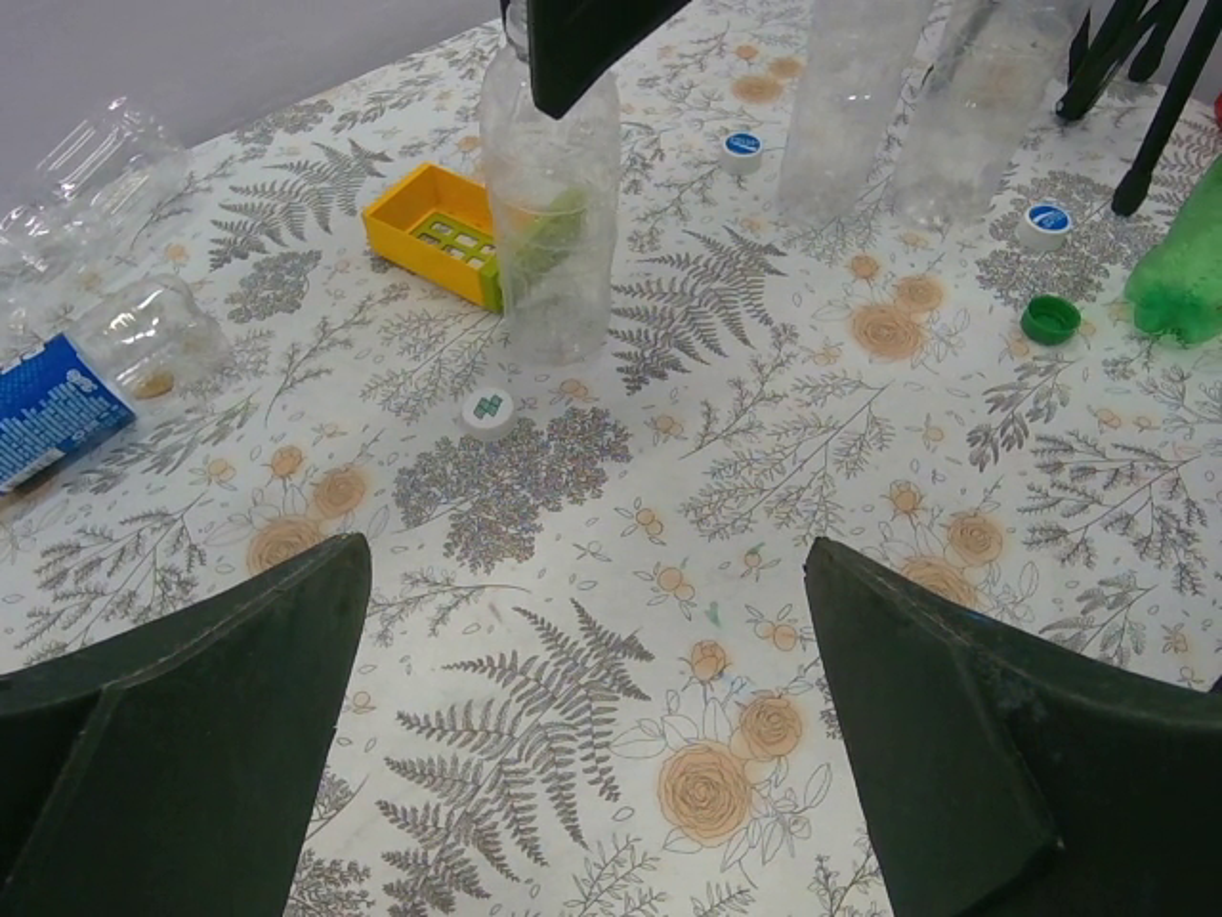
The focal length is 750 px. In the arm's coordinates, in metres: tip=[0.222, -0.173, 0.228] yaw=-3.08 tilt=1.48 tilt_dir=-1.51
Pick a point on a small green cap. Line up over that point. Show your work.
Small green cap: at (1051, 319)
Where the gripper would land: (599, 782)
Offset right in the picture ≈ 0.274 m
Offset up in the picture ≈ 0.261 m
Picture right, in the arm's axes = (cos(yaw), sin(yaw)) = (cos(-3.08), sin(-3.08)) = (-0.998, -0.062)
Picture up, in the arm's axes = (-sin(yaw), cos(yaw)) = (0.062, -0.998)
Move = offset right × picture right + offset up × picture up = 0.274 × (-0.998, -0.062) + 0.261 × (0.062, -0.998) = (-0.257, -0.277) m
Target = tip + move = (0.222, -0.173) + (-0.257, -0.277) = (-0.035, -0.450) m
Distance to move = √((-0.257)² + (-0.277)²) = 0.378 m
Lined up to begin with (within 0.02 m)? 0.378 ≥ 0.02, so no
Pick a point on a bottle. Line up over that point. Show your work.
Bottle: at (548, 170)
Where the gripper would land: (599, 782)
Offset right in the picture ≈ -0.022 m
Offset up in the picture ≈ 0.227 m
Picture right, in the arm's axes = (cos(yaw), sin(yaw)) = (cos(-3.08), sin(-3.08)) = (-0.998, -0.062)
Picture up, in the arm's axes = (-sin(yaw), cos(yaw)) = (0.062, -0.998)
Move = offset right × picture right + offset up × picture up = -0.022 × (-0.998, -0.062) + 0.227 × (0.062, -0.998) = (0.036, -0.225) m
Target = tip + move = (0.222, -0.173) + (0.036, -0.225) = (0.258, -0.398) m
Distance to move = √(0.036² + (-0.225)²) = 0.228 m
Lined up to begin with (within 0.02 m)? 0.228 ≥ 0.02, so no
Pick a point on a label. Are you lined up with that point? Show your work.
Label: at (58, 409)
Where the gripper would land: (599, 782)
Offset right in the picture ≈ -0.279 m
Offset up in the picture ≈ 0.169 m
Picture right, in the arm's axes = (cos(yaw), sin(yaw)) = (cos(-3.08), sin(-3.08)) = (-0.998, -0.062)
Picture up, in the arm's axes = (-sin(yaw), cos(yaw)) = (0.062, -0.998)
Move = offset right × picture right + offset up × picture up = -0.279 × (-0.998, -0.062) + 0.169 × (0.062, -0.998) = (0.289, -0.151) m
Target = tip + move = (0.222, -0.173) + (0.289, -0.151) = (0.511, -0.324) m
Distance to move = √(0.289² + (-0.151)²) = 0.326 m
Lined up (within 0.02 m)? 0.326 ≥ 0.02, so no
